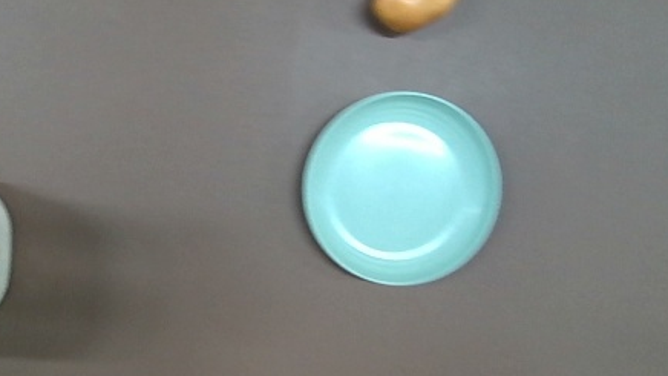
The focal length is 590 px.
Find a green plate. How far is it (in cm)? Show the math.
Position in the image: (402, 184)
Edge pixels: (302, 188), (501, 188)
Apparent span = 501 − 302 = 199 px
True span ≈ 20.4 cm
Depth = focal length × true span ÷ apparent span = 590 × 20.4 ÷ 199 = 60.5 cm
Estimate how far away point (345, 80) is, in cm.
61.3
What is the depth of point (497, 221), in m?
0.626
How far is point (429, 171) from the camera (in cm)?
61.3
